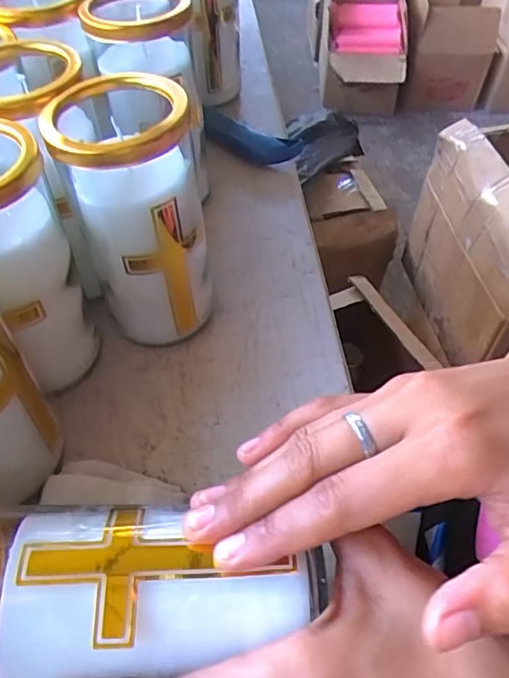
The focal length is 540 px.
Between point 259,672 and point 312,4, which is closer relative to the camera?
point 259,672

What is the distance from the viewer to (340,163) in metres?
1.182

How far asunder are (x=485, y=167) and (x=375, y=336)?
0.346 meters

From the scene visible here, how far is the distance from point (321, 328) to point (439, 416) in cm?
17.3

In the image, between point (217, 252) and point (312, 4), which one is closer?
point (217, 252)

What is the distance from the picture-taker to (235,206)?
1.384 feet

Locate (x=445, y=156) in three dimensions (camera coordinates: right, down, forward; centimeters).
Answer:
(32.1, -30.8, 90.2)

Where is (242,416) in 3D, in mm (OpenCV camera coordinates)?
(-7, 45, 310)

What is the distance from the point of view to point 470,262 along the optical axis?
0.844 meters

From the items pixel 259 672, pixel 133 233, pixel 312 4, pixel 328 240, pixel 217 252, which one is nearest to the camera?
pixel 259 672

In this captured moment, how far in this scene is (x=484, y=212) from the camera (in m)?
0.799

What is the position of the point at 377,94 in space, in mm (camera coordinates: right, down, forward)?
(421, -842, 1839)

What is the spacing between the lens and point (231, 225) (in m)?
0.406

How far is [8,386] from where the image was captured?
0.748ft

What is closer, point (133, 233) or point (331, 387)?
point (133, 233)

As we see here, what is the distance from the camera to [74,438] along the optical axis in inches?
11.74

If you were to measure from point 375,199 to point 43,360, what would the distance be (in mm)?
955

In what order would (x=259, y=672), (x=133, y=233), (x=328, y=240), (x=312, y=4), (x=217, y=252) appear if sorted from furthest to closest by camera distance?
(x=312, y=4) → (x=328, y=240) → (x=217, y=252) → (x=133, y=233) → (x=259, y=672)

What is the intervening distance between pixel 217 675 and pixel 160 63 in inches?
13.12

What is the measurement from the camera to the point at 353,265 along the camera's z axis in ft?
3.531

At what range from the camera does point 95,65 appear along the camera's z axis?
0.337 metres

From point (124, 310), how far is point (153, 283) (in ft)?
0.124

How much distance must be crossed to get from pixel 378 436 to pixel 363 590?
5.8cm
